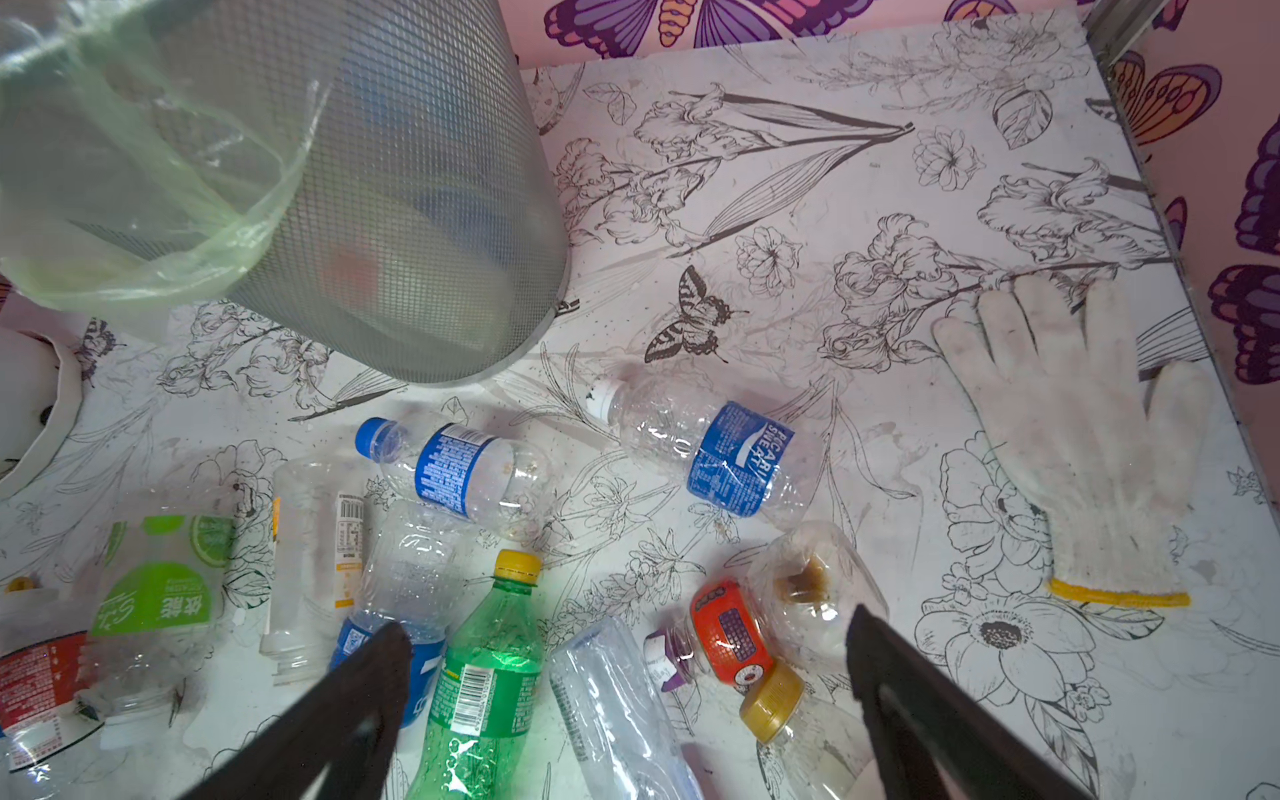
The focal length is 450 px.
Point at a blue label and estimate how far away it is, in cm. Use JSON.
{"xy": [744, 443], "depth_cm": 27.9}
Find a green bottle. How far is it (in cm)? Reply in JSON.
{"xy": [482, 704], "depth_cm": 25.7}
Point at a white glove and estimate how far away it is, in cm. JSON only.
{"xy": [1100, 459], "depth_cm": 30.1}
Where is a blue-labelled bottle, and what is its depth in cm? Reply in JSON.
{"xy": [482, 476], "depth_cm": 29.9}
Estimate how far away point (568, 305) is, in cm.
40.0
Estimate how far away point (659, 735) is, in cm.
26.1
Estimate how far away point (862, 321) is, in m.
0.36
